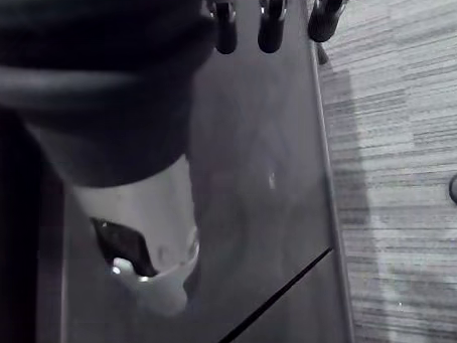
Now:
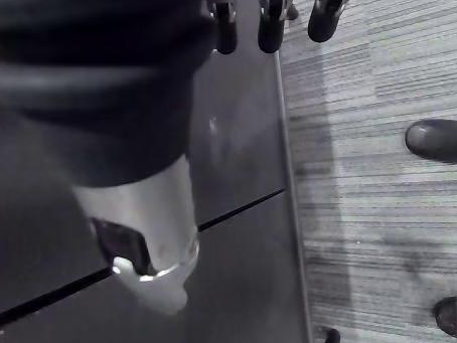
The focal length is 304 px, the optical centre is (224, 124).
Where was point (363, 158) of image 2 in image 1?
[403, 209]
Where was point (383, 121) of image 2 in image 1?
[423, 170]
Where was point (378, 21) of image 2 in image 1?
[413, 68]
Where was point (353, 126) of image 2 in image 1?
[391, 174]
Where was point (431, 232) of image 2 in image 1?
out of view
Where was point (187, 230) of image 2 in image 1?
on the gripper
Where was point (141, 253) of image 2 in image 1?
on the gripper
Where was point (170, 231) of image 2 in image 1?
on the gripper
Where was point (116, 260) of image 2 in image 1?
on the gripper
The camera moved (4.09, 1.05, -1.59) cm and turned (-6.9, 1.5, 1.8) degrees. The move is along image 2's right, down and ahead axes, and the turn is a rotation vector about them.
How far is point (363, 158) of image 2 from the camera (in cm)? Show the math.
Match in image 1: (403, 209)
Lens distortion: small
Without the rotation = (403, 209) rotated by (6.9, -1.5, -1.8) degrees = (390, 164)
Shift in x = 390 - 363 = 27 px
Pixels from centre = 390 - 224 = 166 px
Depth = (focal length * move right - pixels from centre * move ahead) / shift = (304 * 4.09 - 166 * (-1.59)) / 27 = (1243.36 - (-263.94)) / 27 = 1507.3 / 27 = 55.8 cm
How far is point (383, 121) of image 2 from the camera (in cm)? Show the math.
Match in image 1: (423, 170)
Lens distortion: small
Without the rotation = (423, 170) rotated by (6.9, -1.5, -1.8) degrees = (411, 127)
Shift in x = 411 - 383 = 28 px
Pixels from centre = 411 - 224 = 187 px
Depth = (focal length * move right - pixels from centre * move ahead) / shift = (304 * 4.09 - 187 * (-1.59)) / 28 = (1243.36 - (-297.33)) / 28 = 1540.69 / 28 = 55.0 cm
